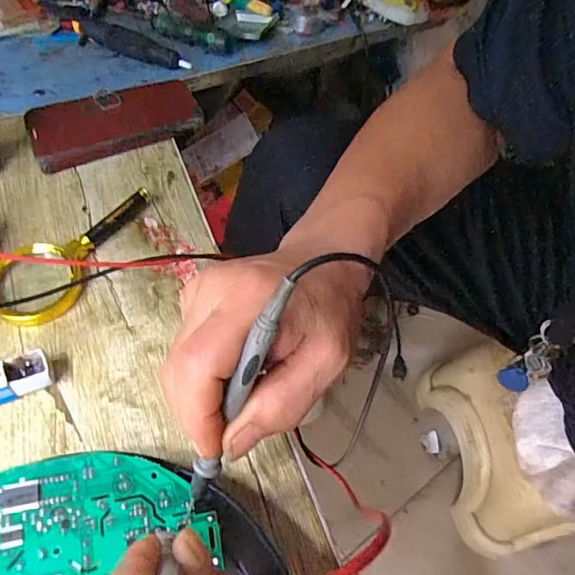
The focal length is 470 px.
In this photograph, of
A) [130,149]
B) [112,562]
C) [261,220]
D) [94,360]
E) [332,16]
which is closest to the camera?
[112,562]

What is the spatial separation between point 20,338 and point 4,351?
0.014 meters

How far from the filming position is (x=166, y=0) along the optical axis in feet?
2.134

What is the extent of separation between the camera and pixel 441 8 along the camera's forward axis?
68.3 centimetres

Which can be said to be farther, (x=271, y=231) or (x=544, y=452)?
(x=271, y=231)

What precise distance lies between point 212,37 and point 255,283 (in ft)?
1.618

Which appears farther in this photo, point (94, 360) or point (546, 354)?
point (546, 354)

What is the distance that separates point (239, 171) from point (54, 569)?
641 millimetres

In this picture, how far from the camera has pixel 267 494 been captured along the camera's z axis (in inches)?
11.38

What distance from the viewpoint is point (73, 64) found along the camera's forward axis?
0.552 m

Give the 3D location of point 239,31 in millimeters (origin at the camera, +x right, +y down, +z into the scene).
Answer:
(-64, -334, 614)

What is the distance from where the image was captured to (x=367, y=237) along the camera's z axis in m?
0.271

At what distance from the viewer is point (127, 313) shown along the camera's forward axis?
353mm

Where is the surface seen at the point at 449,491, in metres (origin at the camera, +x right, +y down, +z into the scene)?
(0.252, 0.321, 0.755)

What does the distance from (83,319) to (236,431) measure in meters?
0.193

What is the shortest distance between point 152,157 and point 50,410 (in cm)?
25.7

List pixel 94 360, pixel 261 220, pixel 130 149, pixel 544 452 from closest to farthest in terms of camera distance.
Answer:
1. pixel 94 360
2. pixel 130 149
3. pixel 544 452
4. pixel 261 220

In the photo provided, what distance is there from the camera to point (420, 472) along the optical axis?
774 millimetres

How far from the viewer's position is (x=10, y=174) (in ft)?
1.389

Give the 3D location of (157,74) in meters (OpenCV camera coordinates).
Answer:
(-0.158, -0.256, 0.561)

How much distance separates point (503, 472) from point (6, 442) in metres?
0.598

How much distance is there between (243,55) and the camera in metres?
0.593

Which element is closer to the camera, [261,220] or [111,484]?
[111,484]
